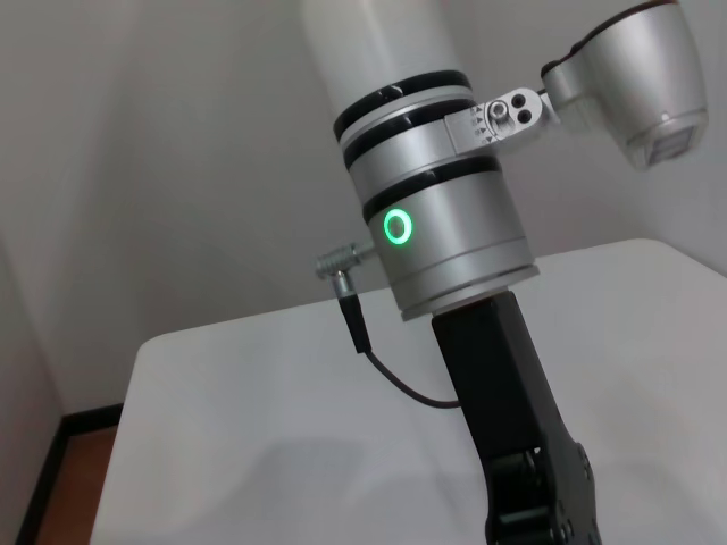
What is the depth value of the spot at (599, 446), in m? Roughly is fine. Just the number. 0.51
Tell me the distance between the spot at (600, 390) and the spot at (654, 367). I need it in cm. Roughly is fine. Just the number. 6
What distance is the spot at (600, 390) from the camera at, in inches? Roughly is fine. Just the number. 22
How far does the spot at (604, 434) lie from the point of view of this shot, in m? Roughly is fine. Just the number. 0.52
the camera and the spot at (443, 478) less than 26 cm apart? No
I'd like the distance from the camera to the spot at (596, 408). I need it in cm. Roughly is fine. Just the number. 55
